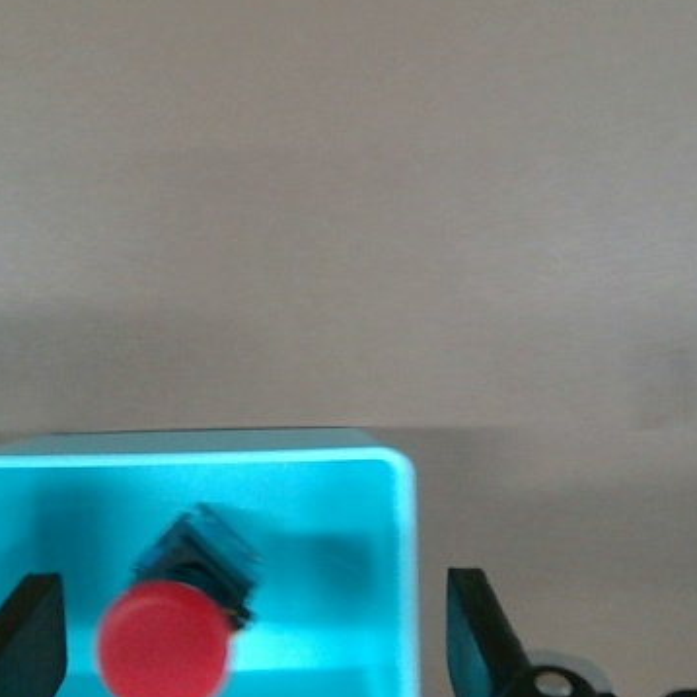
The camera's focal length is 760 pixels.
> How far should the end effector advance along its axis to be level with the red button?
[A] 3.9 centimeters [B] 7.3 centimeters [C] 13.9 centimeters
A
> Relative to where the hand is now, is the red button left or right?
[A] right [B] left
B
> Does pointing the jaws straight at the red button require an upward or a downward shift in the gripper camera image?
[A] up [B] down
B
